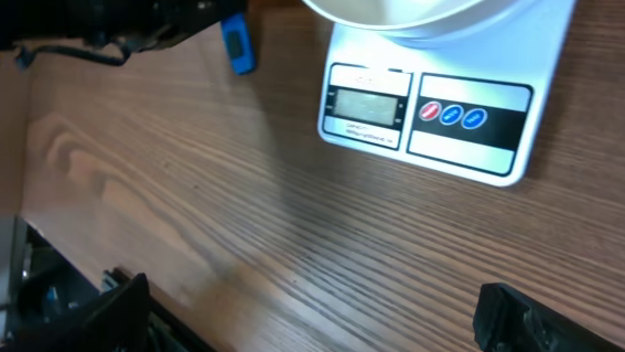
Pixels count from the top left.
What is the Euclidean distance between the spot at pixel (x=605, y=51) and the spot at pixel (x=549, y=311) in inches? No need to be exact.
Close to 8 in.

What is the Euclidean distance between the spot at pixel (x=527, y=205) and the spot at pixel (x=459, y=158) in inches? No need to be exact.
Close to 2 in.

What is the Euclidean distance between the spot at pixel (x=377, y=304) and the spot at pixel (x=515, y=245) in inches? No need to be exact.
Close to 4 in.

From the camera, how far is the spot at pixel (x=549, y=311) in inches? No need to be exact.
The depth is 3 in.

Compute the depth of the spot at pixel (x=527, y=205) in camera coordinates. Answer in inches. No need to be exact.
Looks like 9 in.

Which is closest to the camera between the spot at pixel (x=283, y=265) and the spot at pixel (x=515, y=245)?
Going with the spot at pixel (x=515, y=245).

